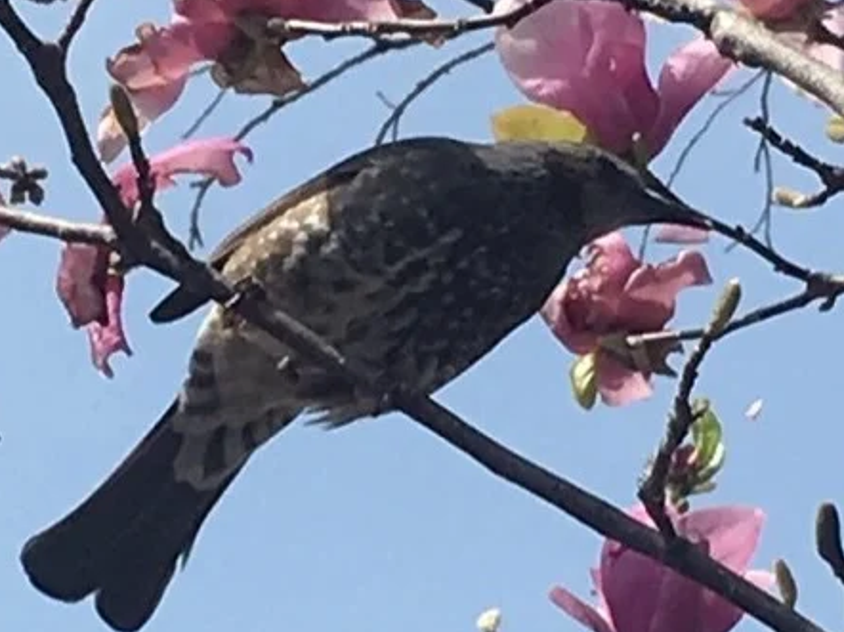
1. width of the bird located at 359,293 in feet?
0.3
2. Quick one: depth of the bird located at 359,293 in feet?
4.1
